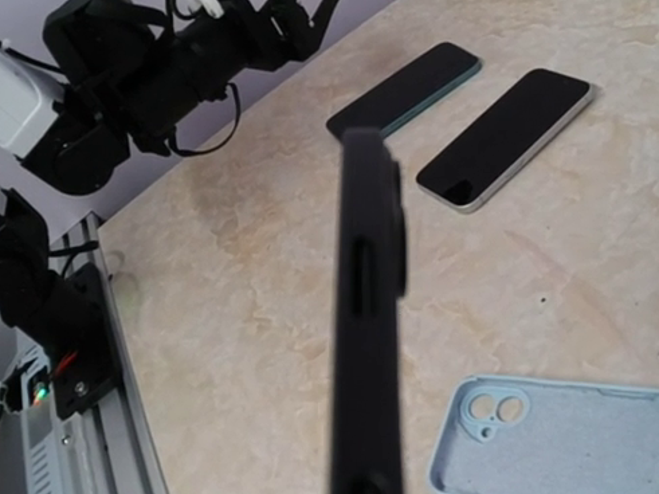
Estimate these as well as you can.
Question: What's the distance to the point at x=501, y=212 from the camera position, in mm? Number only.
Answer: 473

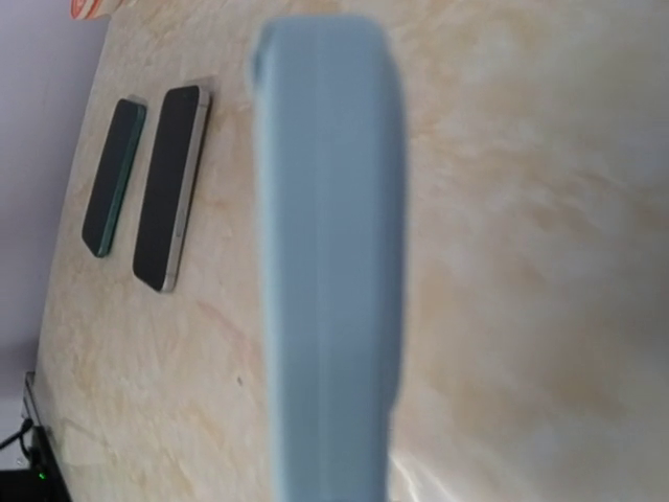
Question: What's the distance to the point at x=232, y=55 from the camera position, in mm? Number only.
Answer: 342

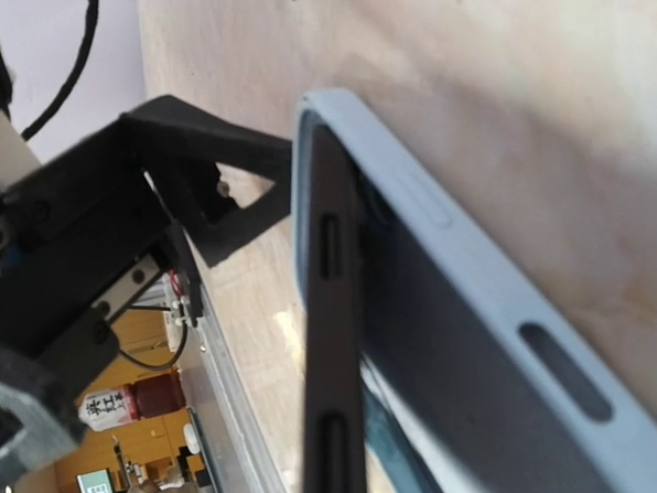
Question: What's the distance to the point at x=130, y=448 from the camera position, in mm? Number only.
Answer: 6121

